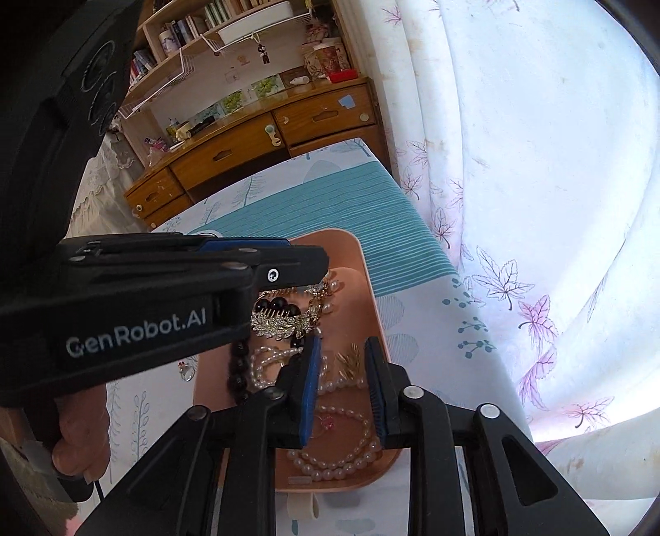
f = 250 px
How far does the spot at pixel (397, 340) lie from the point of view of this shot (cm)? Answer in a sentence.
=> In this image, the depth of the spot at pixel (397, 340) is roughly 17.5 centimetres.
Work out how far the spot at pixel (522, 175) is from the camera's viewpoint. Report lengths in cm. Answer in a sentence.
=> The spot at pixel (522, 175) lies at roughly 17.9 centimetres from the camera.
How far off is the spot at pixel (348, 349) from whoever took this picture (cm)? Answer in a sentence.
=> The spot at pixel (348, 349) has a depth from the camera of 17.9 centimetres.
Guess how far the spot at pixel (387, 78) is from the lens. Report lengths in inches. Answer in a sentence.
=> Relative to the camera, the spot at pixel (387, 78) sits at a depth of 16.6 inches.
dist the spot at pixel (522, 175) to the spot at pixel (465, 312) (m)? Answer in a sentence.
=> The spot at pixel (522, 175) and the spot at pixel (465, 312) sit about 0.149 metres from each other.
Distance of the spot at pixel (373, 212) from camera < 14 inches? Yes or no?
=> Yes
